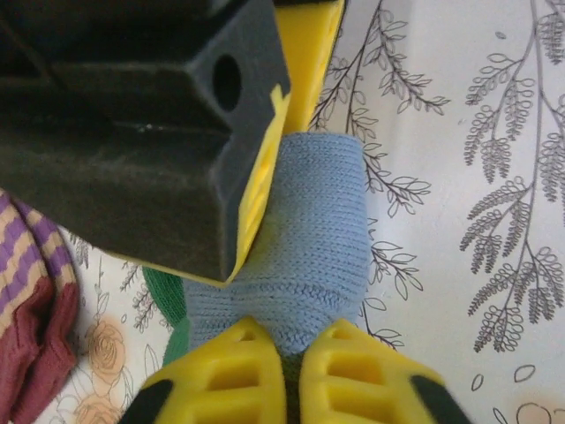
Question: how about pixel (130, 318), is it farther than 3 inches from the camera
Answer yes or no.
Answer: yes

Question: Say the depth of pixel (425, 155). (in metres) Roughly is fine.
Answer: About 0.11 metres from the camera.

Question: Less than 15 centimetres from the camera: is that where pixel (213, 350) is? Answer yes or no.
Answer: yes

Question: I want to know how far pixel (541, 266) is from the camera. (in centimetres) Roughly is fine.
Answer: Close to 9 centimetres.

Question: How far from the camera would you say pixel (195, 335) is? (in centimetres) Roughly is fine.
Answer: It's roughly 10 centimetres from the lens.

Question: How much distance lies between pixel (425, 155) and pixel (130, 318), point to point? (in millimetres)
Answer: Just about 143 millimetres.

